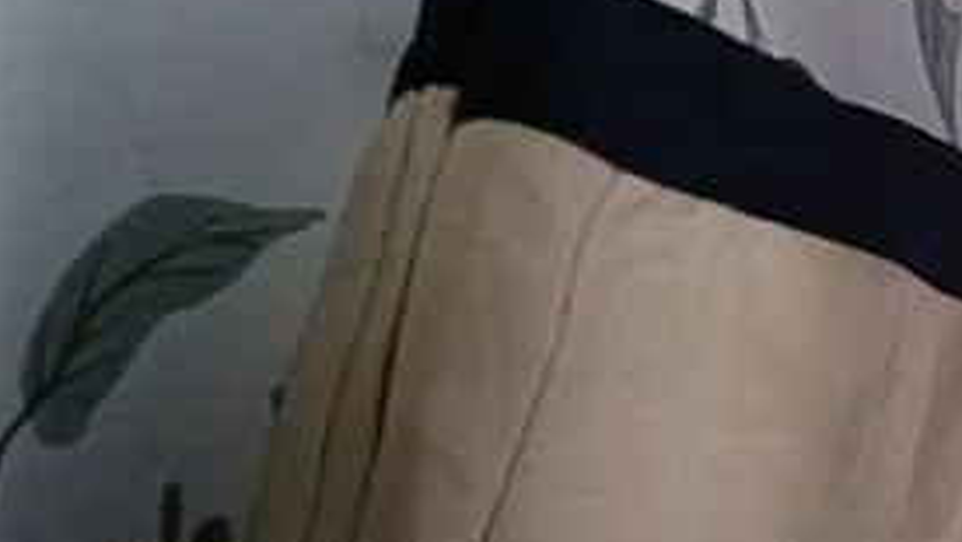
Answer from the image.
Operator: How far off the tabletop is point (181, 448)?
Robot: It's 0.0 cm up.
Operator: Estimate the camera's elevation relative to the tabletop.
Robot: The camera is at 8.7 cm.
